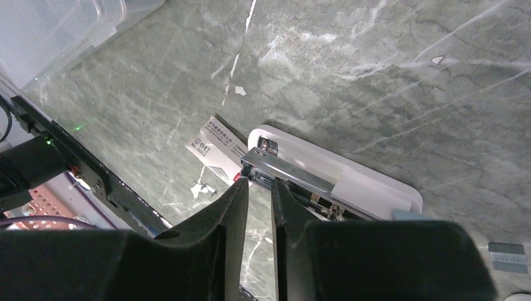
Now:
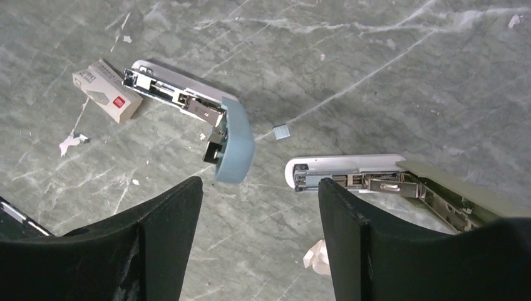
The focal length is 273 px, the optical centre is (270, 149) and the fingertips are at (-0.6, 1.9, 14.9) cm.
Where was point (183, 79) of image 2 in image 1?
[324, 163]
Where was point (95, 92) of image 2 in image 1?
[213, 167]
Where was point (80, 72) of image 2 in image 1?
[192, 142]
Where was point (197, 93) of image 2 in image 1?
[348, 204]
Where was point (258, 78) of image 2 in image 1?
[470, 169]
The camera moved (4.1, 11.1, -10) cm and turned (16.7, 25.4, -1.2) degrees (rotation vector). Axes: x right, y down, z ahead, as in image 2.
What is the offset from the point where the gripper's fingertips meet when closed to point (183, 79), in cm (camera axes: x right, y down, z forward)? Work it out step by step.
Match in image 1: (324, 163)
Lens distortion: small
Corrected for the turn = (324, 163) rotated by (-16.7, -25.4, 1.2) degrees = (198, 248)
Disparity in y = 248 − 79 = 169 px
Pixels from centre = 248 − 149 = 99 px
Depth = (focal length × move down − pixels from centre × move ahead) / disparity = (273 × 11.1 − 99 × (-10)) / 169 = (3030.3 − (-990)) / 169 = 4020.3 / 169 = 23.8 cm
Right of the camera = (x − centre x) × depth / focal length = (183 − 270) × 23.8 / 273 = -7.6 cm
Down from the camera = (y − centre y) × depth / focal length = (79 − 149) × 23.8 / 273 = -6.1 cm
Offset = (right, down, depth) − fingertips = (-7.6, -6.1, 23.8) − (-0.6, 1.9, 14.9) = (-7.0, -8.0, 8.9) cm
Would closing now pinch that exact spot? no
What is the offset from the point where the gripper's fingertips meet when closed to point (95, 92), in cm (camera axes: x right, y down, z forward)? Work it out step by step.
Match in image 1: (213, 167)
Lens distortion: small
Corrected for the turn = (213, 167) rotated by (-16.7, -25.4, 1.2) degrees = (49, 264)
Disparity in y = 264 − 92 = 172 px
Pixels from centre = 264 − 149 = 115 px
Depth = (focal length × move down − pixels from centre × move ahead) / disparity = (273 × 11.1 − 115 × (-10)) / 172 = (3030.3 − (-1150)) / 172 = 4180.3 / 172 = 24.3 cm
Right of the camera ≈ -15.8 cm
Down from the camera ≈ -5.1 cm
Offset = (right, down, depth) − fingertips = (-15.8, -5.1, 24.3) − (-0.6, 1.9, 14.9) = (-15.2, -7.0, 9.4) cm
Would closing now pinch that exact spot? no
